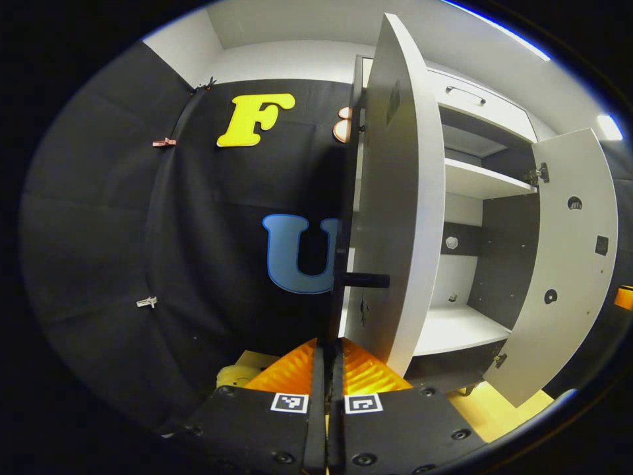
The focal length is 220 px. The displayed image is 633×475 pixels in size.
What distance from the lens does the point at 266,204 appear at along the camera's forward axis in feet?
2.394

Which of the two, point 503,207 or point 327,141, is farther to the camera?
point 327,141

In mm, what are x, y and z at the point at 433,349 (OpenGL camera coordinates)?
(266, -294, -367)

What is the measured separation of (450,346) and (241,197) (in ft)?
2.735

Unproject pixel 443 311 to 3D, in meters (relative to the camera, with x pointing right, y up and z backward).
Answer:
(0.440, -0.292, -0.599)

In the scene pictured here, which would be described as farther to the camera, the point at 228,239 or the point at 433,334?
the point at 228,239

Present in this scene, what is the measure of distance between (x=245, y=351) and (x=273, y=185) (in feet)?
2.629

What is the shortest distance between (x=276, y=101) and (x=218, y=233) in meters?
0.663

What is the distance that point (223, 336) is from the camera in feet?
2.517

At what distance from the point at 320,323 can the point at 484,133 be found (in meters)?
0.929

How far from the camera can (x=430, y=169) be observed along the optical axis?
105 mm

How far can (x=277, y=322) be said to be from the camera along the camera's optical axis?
0.767m

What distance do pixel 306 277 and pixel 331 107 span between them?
2.543ft

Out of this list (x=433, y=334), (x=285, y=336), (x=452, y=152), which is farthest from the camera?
(x=285, y=336)

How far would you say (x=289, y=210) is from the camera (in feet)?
2.403

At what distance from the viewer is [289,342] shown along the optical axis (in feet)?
2.543

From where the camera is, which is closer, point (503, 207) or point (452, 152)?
point (503, 207)

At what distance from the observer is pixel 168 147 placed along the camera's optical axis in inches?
25.16

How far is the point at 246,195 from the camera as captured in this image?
725 mm

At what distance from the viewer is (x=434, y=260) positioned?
4.36 inches

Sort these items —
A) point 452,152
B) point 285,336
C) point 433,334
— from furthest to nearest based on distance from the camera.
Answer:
point 285,336
point 452,152
point 433,334

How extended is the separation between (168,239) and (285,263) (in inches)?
19.58

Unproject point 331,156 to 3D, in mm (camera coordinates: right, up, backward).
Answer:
(53, 339, -720)
